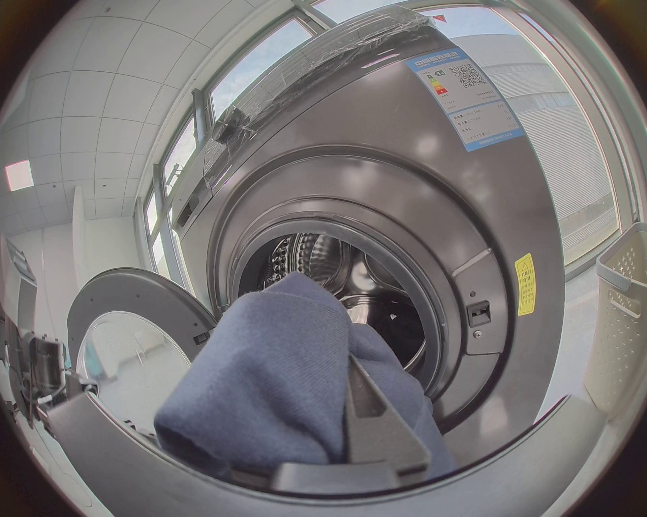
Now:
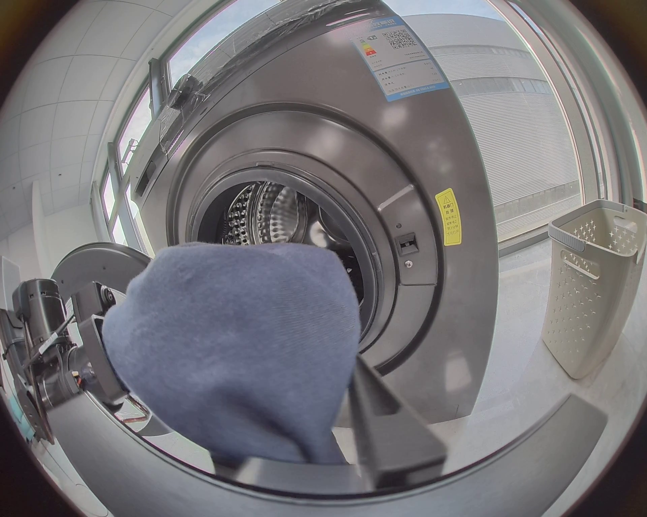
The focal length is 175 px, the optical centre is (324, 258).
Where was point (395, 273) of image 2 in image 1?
[461, 342]
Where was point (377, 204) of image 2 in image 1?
[451, 269]
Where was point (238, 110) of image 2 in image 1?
[291, 151]
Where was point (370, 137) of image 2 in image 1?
[446, 192]
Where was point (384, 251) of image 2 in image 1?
[453, 319]
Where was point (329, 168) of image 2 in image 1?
[395, 224]
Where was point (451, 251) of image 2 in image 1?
[522, 321]
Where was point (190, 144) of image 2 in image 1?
[238, 183]
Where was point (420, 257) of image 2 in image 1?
[490, 327]
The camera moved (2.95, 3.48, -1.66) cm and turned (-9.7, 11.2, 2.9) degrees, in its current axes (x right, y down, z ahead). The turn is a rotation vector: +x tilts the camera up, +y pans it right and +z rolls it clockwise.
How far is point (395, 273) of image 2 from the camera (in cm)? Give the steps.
Same point in image 1: (461, 342)
Lens distortion: too large to triangulate
Depth ~ 18.7 cm
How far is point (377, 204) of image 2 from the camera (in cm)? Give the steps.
Same point in image 1: (451, 269)
Lens distortion: too large to triangulate
Depth ~ 16.9 cm
